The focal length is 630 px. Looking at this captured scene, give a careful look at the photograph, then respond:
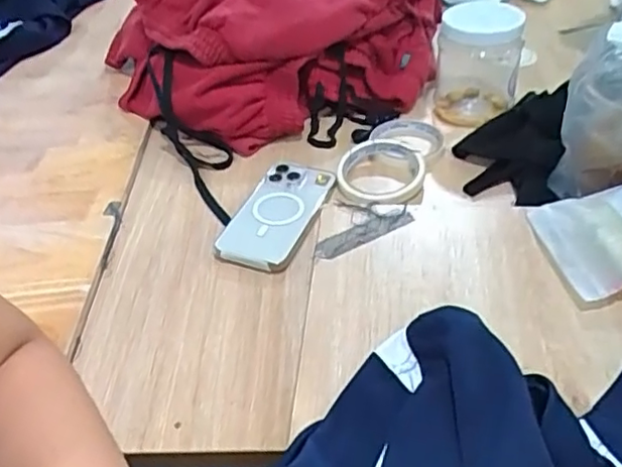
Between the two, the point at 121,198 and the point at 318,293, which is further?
the point at 121,198

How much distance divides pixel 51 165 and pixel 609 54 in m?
0.60

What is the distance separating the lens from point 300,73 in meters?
0.76

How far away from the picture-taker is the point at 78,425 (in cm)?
29.5

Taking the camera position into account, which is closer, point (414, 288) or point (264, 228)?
point (414, 288)

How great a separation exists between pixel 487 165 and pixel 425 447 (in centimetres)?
39.9

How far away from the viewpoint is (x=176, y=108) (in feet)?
2.46

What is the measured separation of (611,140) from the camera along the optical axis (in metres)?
0.54

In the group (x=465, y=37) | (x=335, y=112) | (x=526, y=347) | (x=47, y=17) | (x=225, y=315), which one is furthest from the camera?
(x=47, y=17)

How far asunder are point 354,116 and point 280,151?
106mm

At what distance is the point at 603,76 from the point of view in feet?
1.81

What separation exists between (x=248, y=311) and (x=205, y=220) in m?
0.14

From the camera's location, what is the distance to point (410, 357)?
45.6cm

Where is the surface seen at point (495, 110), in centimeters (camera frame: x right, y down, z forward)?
(22.8, -15.2, 78.9)

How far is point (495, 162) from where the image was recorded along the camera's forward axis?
0.70 meters

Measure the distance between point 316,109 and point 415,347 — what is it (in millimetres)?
425

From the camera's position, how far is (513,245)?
21.61 inches

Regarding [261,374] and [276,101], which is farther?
[276,101]

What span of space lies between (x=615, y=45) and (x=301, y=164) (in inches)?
13.29

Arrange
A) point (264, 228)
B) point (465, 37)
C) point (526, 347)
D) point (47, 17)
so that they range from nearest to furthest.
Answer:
1. point (526, 347)
2. point (264, 228)
3. point (465, 37)
4. point (47, 17)

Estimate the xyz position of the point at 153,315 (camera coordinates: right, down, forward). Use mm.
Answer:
(-146, 76, 577)

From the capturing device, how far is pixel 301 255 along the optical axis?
601 millimetres

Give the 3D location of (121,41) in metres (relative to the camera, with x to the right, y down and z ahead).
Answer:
(-0.276, -0.279, 0.893)
